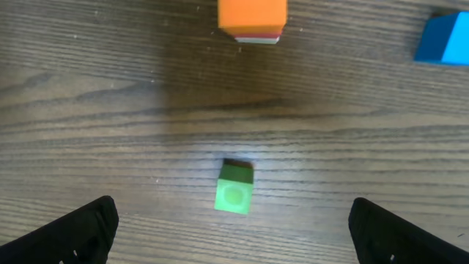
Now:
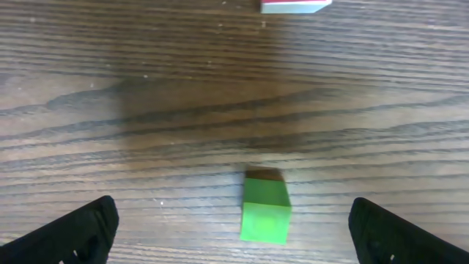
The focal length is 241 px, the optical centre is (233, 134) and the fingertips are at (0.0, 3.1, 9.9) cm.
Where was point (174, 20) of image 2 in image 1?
[175, 42]
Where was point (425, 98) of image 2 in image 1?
[357, 110]
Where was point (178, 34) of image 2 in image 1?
[178, 53]
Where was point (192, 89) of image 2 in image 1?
[186, 93]
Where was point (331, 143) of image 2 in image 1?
[289, 140]
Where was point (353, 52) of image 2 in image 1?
[304, 73]
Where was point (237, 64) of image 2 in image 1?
[220, 77]
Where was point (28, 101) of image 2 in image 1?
[63, 94]
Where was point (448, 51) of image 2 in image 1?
[371, 77]
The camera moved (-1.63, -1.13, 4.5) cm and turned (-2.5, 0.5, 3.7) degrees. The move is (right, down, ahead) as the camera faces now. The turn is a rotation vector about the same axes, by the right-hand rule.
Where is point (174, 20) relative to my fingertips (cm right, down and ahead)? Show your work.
Match in image 1: (175, 42)
Lens distortion: small
With the camera's turn undone = (175, 42) rotated by (2.5, -0.5, -3.7) degrees = (165, 34)
Shift in y = 34 - 20 = 14 px
Pixels from centre = 34 - 134 = -100 px
Depth = (focal length * move down - pixels from centre * move ahead) / shift = (241 * (-1.13) - (-100) * 4.5) / 14 = (-272.33 - (-450)) / 14 = 177.67 / 14 = 12.7 cm
Right of the camera = (x - centre x) * depth / focal length = (174 - 233) * 12.7 / 241 = -3.1 cm
Down from the camera = (y - centre y) * depth / focal length = (20 - 134) * 12.7 / 241 = -6.0 cm
Offset = (right, down, depth) - fingertips = (-3.1, -6.0, 12.7) - (0.0, 3.1, 9.9) = (-3.1, -9.1, 2.8) cm
Between the fingers? no
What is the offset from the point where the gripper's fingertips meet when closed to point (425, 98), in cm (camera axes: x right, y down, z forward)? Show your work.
Match in image 1: (357, 110)
Lens distortion: small
With the camera's turn undone = (357, 110) rotated by (2.5, -0.5, -3.7) degrees = (353, 92)
Shift in x = 353 - 425 = -72 px
Pixels from centre = 353 - 233 = 120 px
Depth = (focal length * move right - pixels from centre * move ahead) / shift = (241 * (-1.63) - 120 * 4.5) / (-72) = (-392.83 - 540) / (-72) = -932.83 / (-72) = 13.0 cm
Right of the camera: about 10.5 cm
Down from the camera: about -2.0 cm
Offset = (right, down, depth) - fingertips = (10.5, -2.0, 13.0) - (0.0, 3.1, 9.9) = (10.5, -5.1, 3.1) cm
Between the fingers? no
